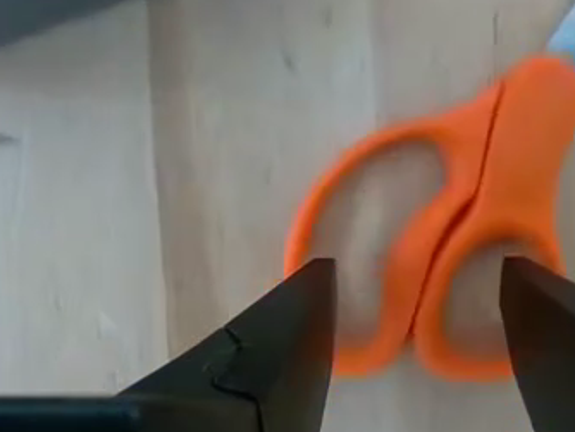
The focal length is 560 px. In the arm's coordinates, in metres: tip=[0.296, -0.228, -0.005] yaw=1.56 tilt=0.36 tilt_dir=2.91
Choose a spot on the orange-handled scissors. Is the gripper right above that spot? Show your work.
Orange-handled scissors: at (453, 236)
Where the gripper would land: (420, 276)
Error right in the image ≈ 0.006 m
Error up in the image ≈ 0.008 m
Image right, in the arm's axes = (cos(yaw), sin(yaw)) = (cos(1.56), sin(1.56)) = (0.011, 1.000)
Image up, in the arm's axes = (-sin(yaw), cos(yaw)) = (-1.000, 0.011)
Move = error right × image right + error up × image up = 0.006 × (0.011, 1.000) + 0.008 × (-1.000, 0.011) = (-0.008, 0.006) m
New position = tip + move = (0.296, -0.228) + (-0.008, 0.006) = (0.288, -0.222) m
Distance to move = √((-0.008)² + 0.006²) = 0.010 m
Lined up (within 0.02 m)? 0.010 < 0.02, so yes
